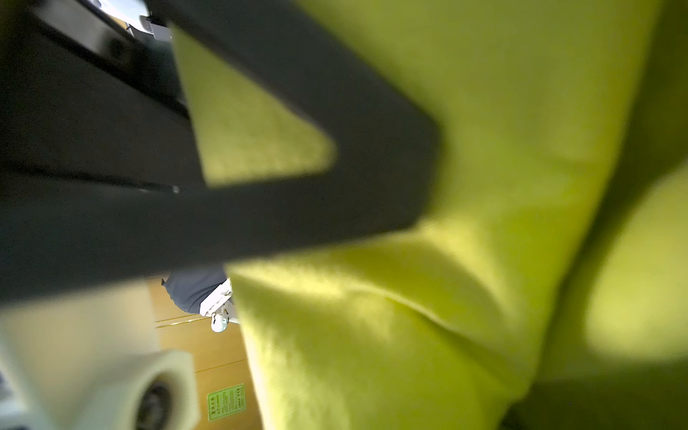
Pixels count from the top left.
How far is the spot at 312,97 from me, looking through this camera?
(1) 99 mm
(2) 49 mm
2
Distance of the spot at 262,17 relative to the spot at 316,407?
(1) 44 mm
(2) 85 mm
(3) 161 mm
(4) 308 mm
2
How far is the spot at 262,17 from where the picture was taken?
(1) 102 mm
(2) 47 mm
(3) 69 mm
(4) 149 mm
2
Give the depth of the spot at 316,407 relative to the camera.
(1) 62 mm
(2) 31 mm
1
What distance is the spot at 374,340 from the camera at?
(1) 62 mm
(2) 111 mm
1
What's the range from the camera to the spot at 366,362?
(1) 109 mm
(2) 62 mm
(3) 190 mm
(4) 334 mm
2
